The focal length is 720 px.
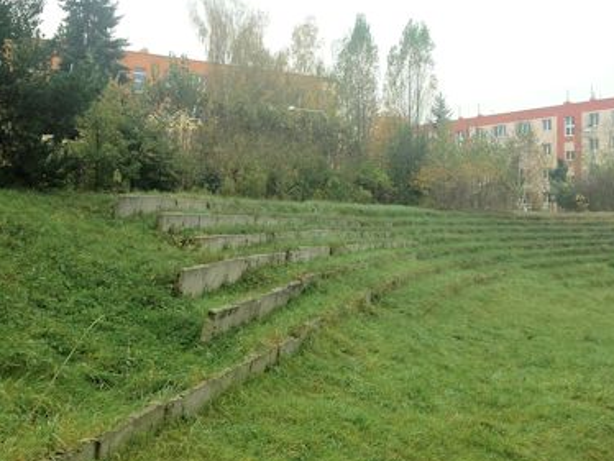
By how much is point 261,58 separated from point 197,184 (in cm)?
2049

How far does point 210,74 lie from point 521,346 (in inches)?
1100

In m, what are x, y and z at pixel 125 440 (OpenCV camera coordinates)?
(-1.05, 1.22, 4.08)

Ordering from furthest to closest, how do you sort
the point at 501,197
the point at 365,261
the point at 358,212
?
1. the point at 501,197
2. the point at 358,212
3. the point at 365,261

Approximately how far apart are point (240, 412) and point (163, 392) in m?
0.61

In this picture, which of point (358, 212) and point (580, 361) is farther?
point (358, 212)

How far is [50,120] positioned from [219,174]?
832 centimetres

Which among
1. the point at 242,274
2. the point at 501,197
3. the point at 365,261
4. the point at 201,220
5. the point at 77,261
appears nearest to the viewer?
the point at 77,261

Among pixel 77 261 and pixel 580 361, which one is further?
pixel 580 361

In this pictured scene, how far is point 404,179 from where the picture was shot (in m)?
28.9

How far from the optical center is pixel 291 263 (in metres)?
10.6

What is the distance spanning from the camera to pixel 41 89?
9.58m

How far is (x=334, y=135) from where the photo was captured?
1118 inches

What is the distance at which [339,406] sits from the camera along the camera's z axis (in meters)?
5.76

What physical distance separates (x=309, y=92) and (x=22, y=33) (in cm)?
2719

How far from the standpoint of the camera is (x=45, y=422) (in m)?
4.04

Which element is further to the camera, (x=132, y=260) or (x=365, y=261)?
(x=365, y=261)

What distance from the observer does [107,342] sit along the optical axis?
18.3 ft

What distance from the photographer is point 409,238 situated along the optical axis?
1791 cm

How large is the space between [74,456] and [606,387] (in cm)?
651

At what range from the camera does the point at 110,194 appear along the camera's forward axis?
35.0ft

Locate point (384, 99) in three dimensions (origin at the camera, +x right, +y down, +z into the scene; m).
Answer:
(4.55, -7.63, 42.32)

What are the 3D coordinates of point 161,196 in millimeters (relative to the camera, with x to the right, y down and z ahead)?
(-2183, -513, 10804)
